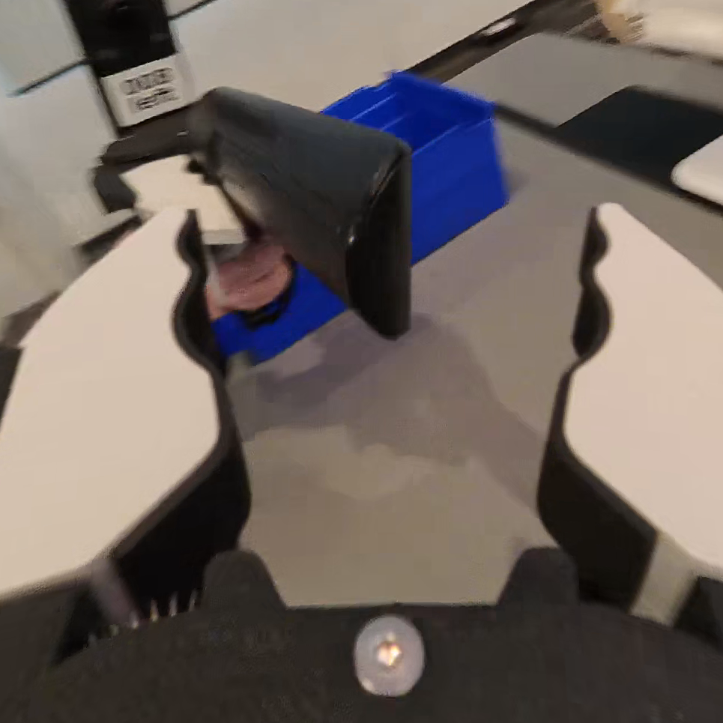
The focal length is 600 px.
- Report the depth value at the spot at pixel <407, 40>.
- Roughly 283.5 centimeters.
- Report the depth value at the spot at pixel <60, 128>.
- Roughly 261.4 centimeters.
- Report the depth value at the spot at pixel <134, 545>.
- Roughly 7.0 centimeters.
